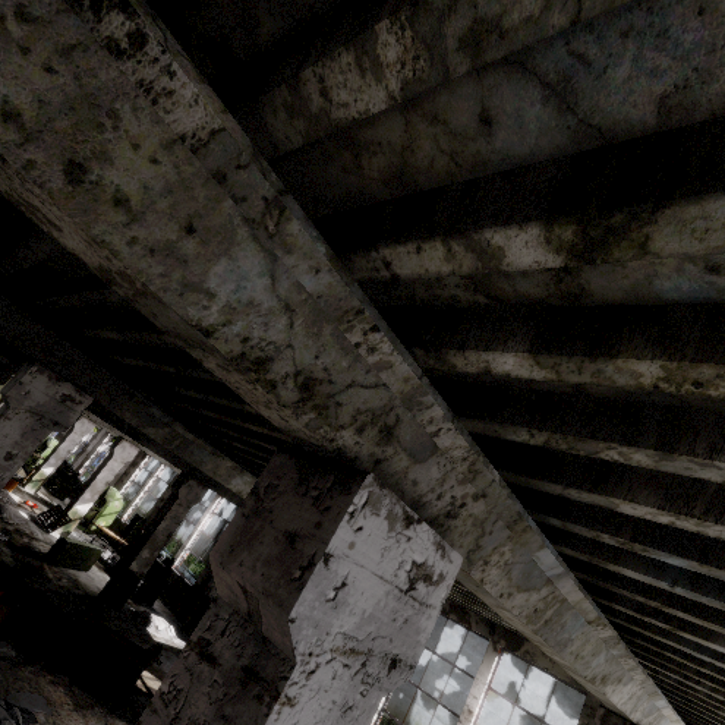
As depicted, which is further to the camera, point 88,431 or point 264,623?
point 88,431

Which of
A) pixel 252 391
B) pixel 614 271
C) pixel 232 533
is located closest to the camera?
pixel 614 271

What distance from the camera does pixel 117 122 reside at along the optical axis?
1076 millimetres

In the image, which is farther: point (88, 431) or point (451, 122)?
point (88, 431)

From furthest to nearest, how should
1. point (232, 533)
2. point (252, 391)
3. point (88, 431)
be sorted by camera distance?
1. point (88, 431)
2. point (232, 533)
3. point (252, 391)

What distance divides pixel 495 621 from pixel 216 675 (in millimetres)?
9409

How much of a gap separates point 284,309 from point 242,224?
27cm

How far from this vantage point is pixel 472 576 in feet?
8.01

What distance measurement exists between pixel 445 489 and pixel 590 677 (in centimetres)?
317

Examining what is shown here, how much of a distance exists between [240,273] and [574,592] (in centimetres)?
301

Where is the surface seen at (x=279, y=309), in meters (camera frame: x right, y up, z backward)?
(-0.25, 0.16, -1.41)

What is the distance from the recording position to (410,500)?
1996 mm

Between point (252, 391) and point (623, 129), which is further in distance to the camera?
point (252, 391)

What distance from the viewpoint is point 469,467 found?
6.80 ft

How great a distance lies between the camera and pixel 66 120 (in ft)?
3.39

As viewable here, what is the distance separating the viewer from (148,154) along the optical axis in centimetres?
112

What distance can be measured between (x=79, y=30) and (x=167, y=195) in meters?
0.34

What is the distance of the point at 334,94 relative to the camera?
1162 millimetres

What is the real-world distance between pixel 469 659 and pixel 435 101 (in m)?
22.1

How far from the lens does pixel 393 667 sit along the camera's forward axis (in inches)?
71.5

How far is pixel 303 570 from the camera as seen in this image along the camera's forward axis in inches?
59.8

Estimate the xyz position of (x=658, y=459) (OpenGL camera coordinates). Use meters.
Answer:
(1.08, -0.36, -1.72)

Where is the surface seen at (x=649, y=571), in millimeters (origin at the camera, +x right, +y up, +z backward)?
(1717, -1257, -2768)
